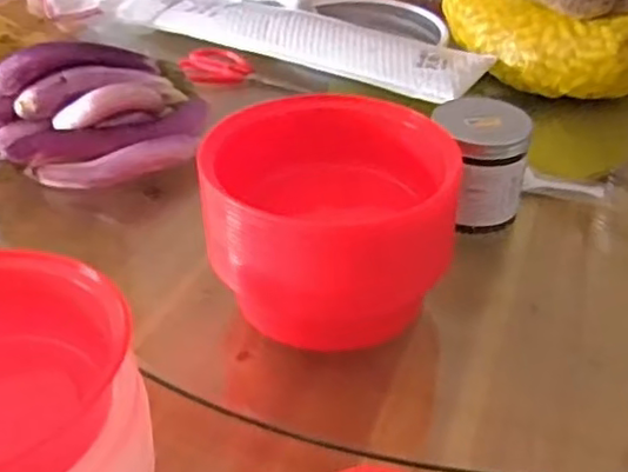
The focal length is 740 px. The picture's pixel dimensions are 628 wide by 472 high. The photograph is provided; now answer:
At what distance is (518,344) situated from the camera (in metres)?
0.548

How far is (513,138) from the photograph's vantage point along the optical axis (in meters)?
0.585

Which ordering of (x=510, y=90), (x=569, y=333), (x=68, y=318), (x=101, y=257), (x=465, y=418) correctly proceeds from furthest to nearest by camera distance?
(x=510, y=90)
(x=101, y=257)
(x=569, y=333)
(x=465, y=418)
(x=68, y=318)

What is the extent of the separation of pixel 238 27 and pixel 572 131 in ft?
1.381

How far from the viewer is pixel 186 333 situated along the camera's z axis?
571mm

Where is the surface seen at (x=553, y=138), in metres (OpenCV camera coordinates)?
(0.278, -0.113, 0.829)

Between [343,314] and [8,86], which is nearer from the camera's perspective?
[343,314]

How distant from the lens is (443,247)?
511 mm

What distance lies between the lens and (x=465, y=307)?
0.588 m

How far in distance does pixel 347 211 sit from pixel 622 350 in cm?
23.9

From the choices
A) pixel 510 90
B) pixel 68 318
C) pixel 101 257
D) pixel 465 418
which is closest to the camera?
pixel 68 318

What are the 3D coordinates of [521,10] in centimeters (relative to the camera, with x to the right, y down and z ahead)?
(23.8, -25.7, 82.7)

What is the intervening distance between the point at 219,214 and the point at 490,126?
0.799 ft

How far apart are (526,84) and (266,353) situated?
45.9cm

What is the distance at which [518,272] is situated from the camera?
624mm

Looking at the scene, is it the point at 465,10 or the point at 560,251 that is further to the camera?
the point at 465,10

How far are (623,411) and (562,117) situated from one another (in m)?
0.433

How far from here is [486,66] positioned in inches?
32.73

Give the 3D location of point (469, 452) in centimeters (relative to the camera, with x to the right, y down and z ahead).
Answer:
(10.2, 14.1, 46.9)

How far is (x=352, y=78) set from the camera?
839 mm

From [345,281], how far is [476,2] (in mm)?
509

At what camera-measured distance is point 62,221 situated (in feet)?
2.329

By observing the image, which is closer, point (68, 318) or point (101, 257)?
point (68, 318)
